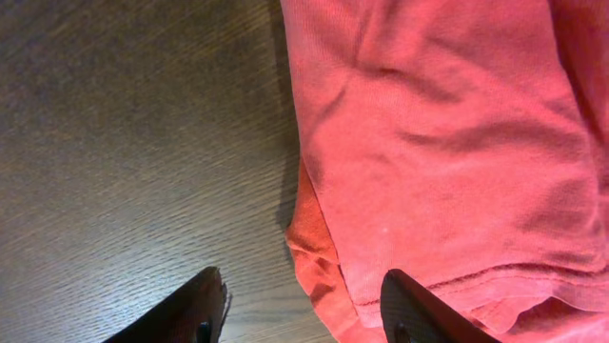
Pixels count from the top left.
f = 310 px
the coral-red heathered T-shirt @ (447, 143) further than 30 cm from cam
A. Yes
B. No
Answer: B
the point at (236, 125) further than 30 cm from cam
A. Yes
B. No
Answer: B
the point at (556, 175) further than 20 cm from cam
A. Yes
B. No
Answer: B
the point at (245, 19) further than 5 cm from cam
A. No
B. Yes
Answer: B
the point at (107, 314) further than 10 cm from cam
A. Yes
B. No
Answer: A
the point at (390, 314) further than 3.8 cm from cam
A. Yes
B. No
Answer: A
